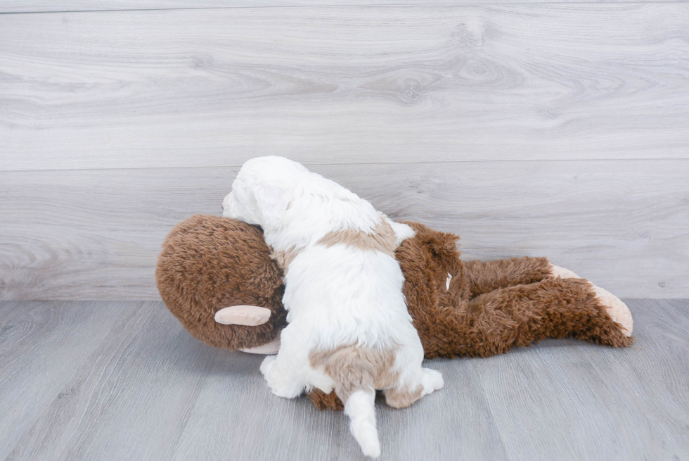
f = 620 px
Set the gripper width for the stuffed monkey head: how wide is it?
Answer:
~18.9 centimeters.
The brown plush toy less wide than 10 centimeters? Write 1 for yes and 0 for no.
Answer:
0
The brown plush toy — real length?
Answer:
~58.4 centimeters.
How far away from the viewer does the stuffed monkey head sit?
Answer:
~72.9 centimeters.
